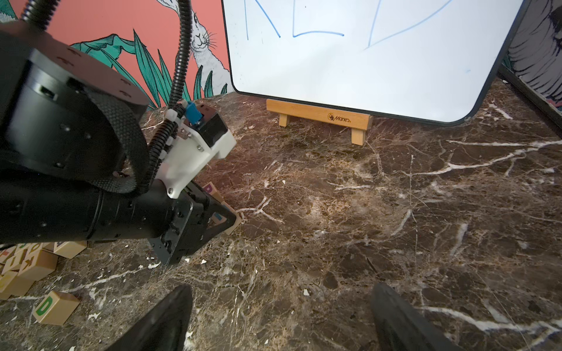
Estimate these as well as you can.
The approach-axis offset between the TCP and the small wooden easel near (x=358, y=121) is 23.5 centimetres.
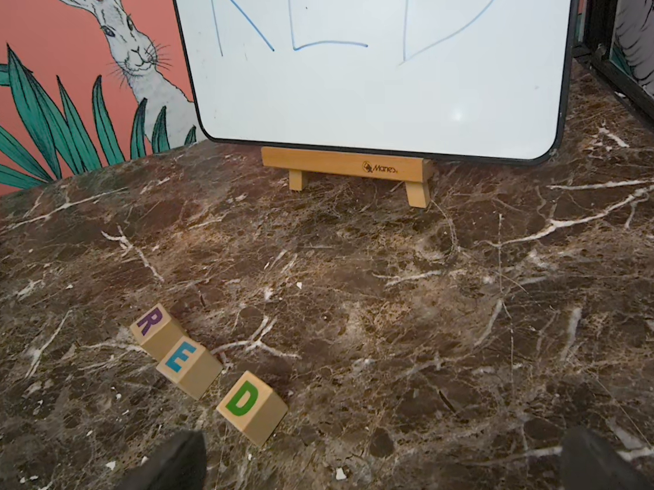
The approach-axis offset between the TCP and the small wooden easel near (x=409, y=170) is 27.7 centimetres.
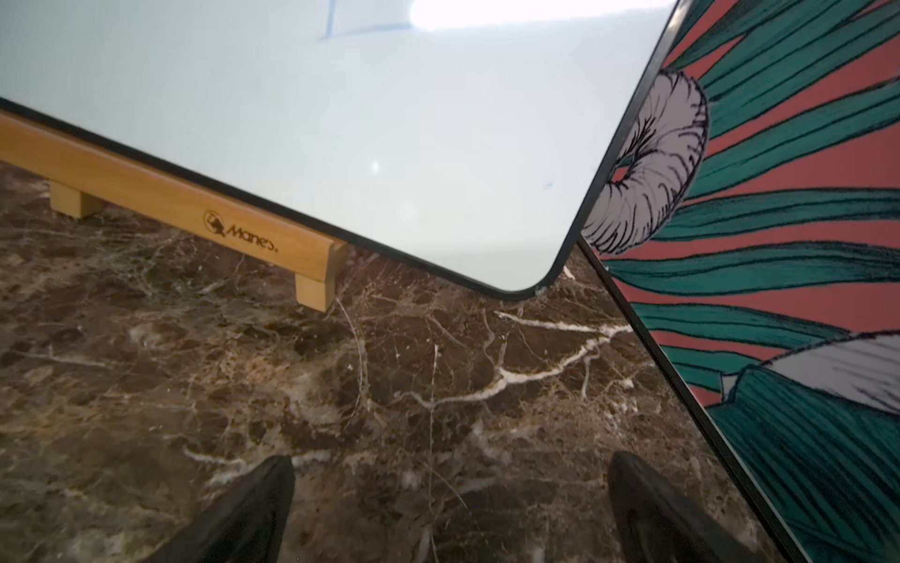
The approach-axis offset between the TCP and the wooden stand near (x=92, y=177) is 9.8 centimetres.
